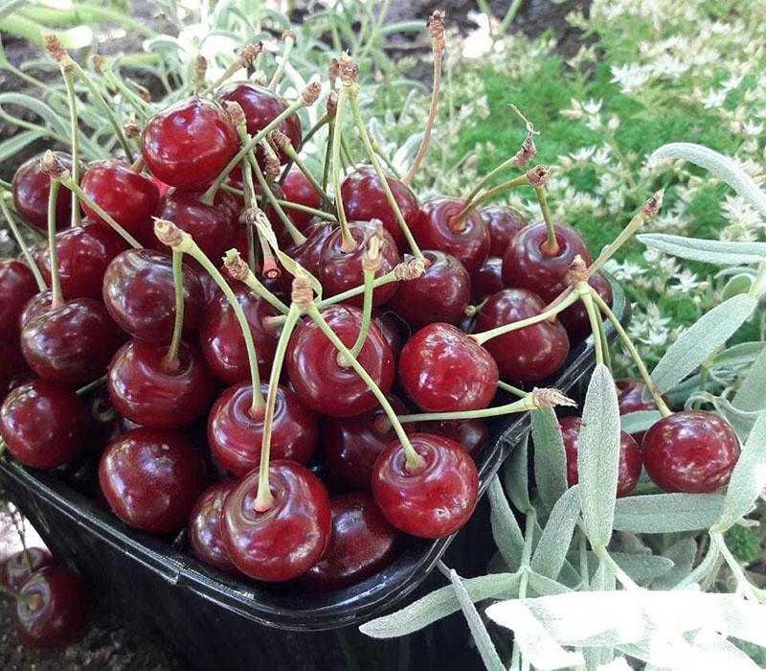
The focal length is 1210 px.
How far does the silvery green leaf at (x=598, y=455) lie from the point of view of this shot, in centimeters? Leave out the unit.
26.1
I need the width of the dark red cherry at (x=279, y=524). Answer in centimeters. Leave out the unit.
2.2
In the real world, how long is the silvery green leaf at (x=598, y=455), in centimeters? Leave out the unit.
3.9
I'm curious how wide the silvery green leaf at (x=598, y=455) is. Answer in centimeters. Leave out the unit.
0.9
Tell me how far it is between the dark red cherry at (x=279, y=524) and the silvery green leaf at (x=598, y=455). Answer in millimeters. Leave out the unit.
71
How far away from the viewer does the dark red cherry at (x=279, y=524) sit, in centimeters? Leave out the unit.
24.2
